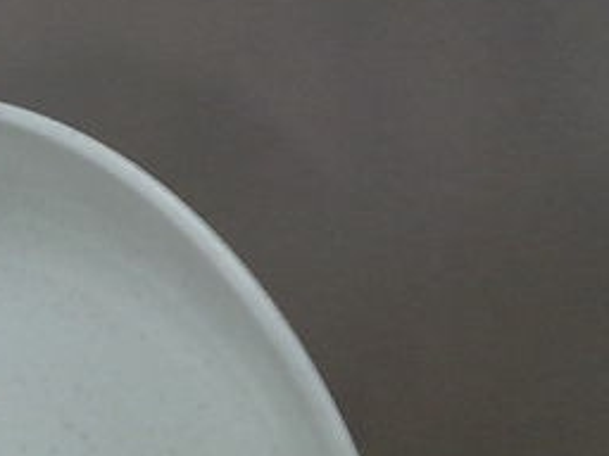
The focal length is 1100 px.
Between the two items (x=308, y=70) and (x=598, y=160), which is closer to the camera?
(x=598, y=160)

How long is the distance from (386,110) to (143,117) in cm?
6.5

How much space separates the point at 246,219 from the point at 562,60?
8.1 centimetres

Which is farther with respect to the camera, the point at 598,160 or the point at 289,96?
the point at 289,96

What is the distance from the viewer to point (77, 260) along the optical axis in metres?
0.209

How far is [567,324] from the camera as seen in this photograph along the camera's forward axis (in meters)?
0.224

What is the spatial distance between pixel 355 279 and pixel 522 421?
0.154ft

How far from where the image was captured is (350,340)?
244 mm

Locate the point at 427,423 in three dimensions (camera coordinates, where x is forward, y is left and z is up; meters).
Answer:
(0.235, -0.026, -0.041)

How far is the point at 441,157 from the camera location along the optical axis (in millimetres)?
240

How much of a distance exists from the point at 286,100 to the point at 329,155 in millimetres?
18

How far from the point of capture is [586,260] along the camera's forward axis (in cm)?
22.4

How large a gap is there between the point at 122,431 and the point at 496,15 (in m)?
0.117

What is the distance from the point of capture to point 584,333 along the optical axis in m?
0.223

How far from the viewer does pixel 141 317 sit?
0.207 m

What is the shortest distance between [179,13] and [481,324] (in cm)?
10.9

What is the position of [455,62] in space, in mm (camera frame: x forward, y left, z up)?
(241, -33, 37)

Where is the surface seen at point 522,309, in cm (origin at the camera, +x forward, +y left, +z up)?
(22.9, -4.5, -1.7)

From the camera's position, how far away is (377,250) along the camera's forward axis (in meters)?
0.244

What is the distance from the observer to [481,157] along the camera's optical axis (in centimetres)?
23.6
